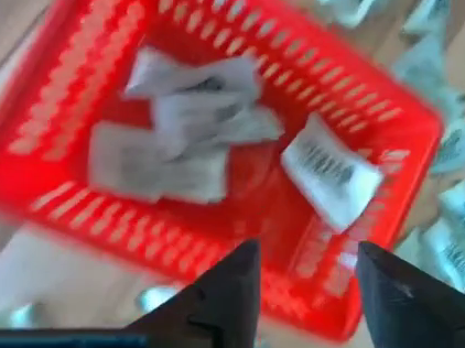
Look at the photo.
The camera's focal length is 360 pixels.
(1) How far would the fingers have to move in a straight line to touch the small red plastic basket at (25, 177), in millimeters?
Solution: 111 mm.
(2) How far would the fingers have to move in a straight line to touch the packet at (336, 178), in millimeters?
Solution: 88 mm.
